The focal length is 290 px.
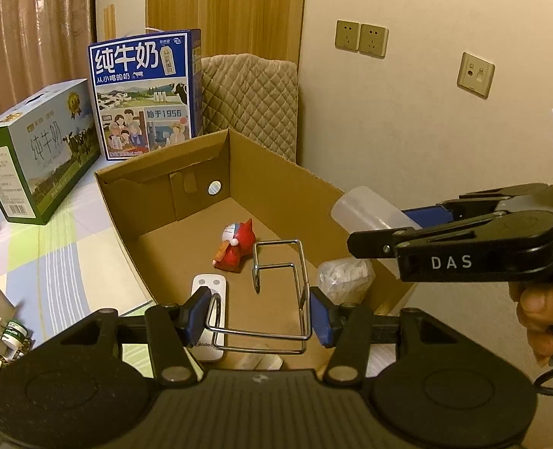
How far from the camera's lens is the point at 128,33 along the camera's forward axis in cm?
57.9

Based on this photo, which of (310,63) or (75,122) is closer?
(75,122)

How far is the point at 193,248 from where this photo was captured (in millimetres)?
392

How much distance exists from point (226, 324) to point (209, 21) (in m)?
0.681

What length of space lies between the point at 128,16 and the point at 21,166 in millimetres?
525

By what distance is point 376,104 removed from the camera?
2.326ft

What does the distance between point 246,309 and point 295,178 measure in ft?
0.548

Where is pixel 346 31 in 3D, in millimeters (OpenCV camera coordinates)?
(209, -551, 658)

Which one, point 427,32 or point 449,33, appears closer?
point 449,33

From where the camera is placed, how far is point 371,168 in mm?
816

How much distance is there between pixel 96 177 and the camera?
0.294 metres

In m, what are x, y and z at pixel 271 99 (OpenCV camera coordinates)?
(-0.012, -0.357, 0.761)

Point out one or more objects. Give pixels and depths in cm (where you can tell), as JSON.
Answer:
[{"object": "clear bag", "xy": [343, 276]}, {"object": "bent metal wire holder", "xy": [266, 337]}, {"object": "white remote", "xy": [209, 284]}, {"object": "red figurine", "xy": [235, 247], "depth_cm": 35.0}, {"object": "open cardboard box", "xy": [287, 175], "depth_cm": 35.2}]

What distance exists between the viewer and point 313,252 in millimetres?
374

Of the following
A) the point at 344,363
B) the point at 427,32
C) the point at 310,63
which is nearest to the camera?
the point at 344,363

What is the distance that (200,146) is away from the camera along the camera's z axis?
38.6 centimetres

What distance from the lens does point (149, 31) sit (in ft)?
1.607

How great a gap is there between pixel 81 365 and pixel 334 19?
914 millimetres
